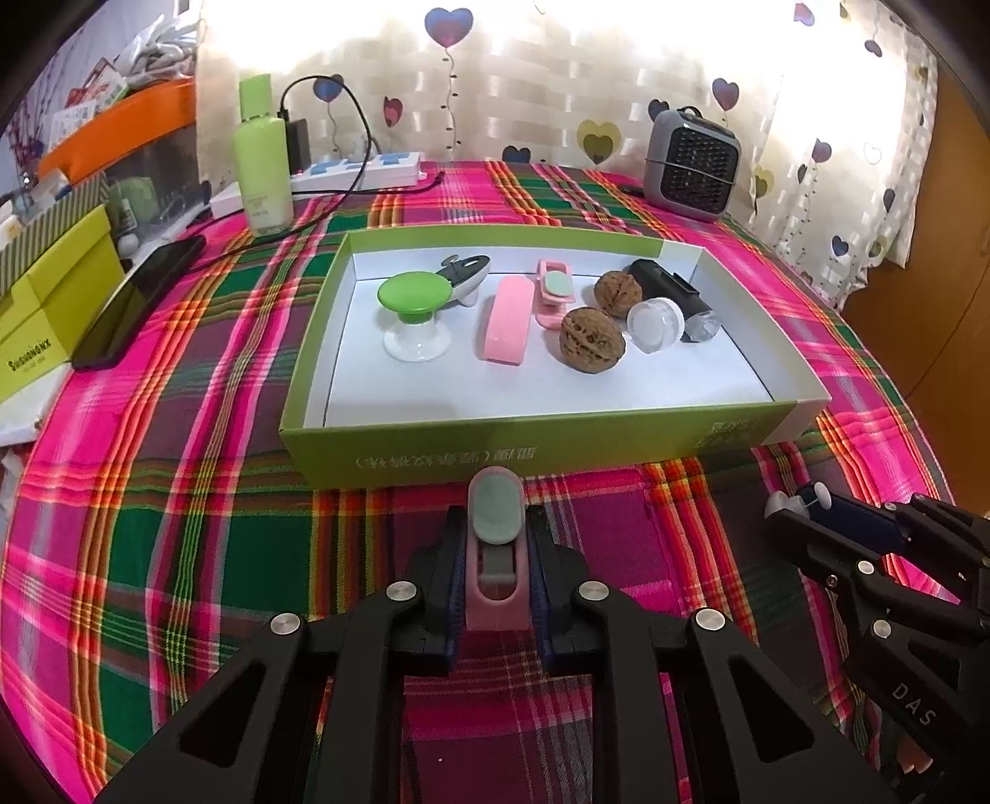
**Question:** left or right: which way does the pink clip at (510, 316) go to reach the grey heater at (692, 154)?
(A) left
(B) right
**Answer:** B

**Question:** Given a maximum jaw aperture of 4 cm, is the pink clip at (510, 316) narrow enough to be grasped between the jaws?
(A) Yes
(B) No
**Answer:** A

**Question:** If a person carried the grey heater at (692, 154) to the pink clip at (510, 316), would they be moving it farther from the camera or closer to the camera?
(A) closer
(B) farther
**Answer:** A

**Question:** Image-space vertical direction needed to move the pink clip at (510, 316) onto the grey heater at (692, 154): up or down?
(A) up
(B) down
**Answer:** A

